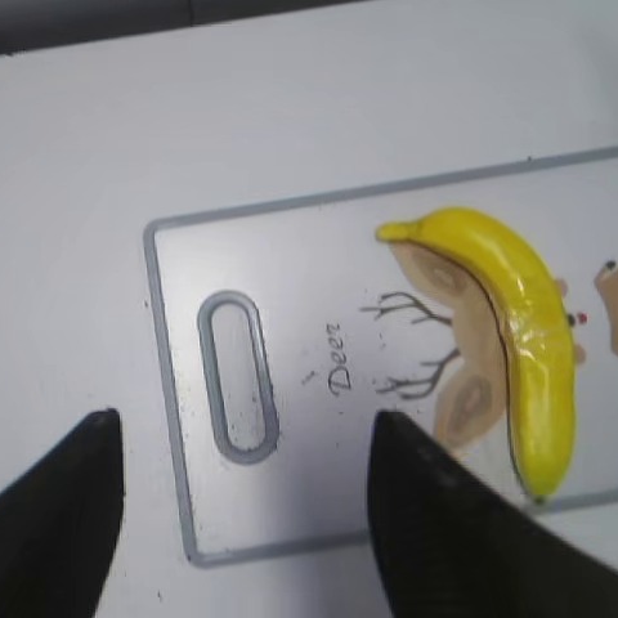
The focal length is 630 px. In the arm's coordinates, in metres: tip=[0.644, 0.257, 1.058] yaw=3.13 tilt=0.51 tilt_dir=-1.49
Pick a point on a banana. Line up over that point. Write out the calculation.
Banana: pixel (465, 234)
Going straight down, the gripper lands at: (261, 407)
Error right in the picture: about 0.120 m
Error up in the picture: about 0.103 m
Picture right, in the arm's axes = (cos(yaw), sin(yaw)) = (cos(3.13), sin(3.13)) = (-1.000, 0.012)
Picture up, in the arm's axes = (-sin(yaw), cos(yaw)) = (-0.012, -1.000)
Move = error right * picture right + error up * picture up = 0.120 * (-1.000, 0.012) + 0.103 * (-0.012, -1.000) = (-0.121, -0.102) m
Goal = tip + move = (0.644, 0.257) + (-0.121, -0.102) = (0.523, 0.155) m
Length of the move = sqrt((-0.121)^2 + (-0.102)^2) = 0.158 m
Lined up to begin with (within 0.02 m)? 0.158 >= 0.02, so no
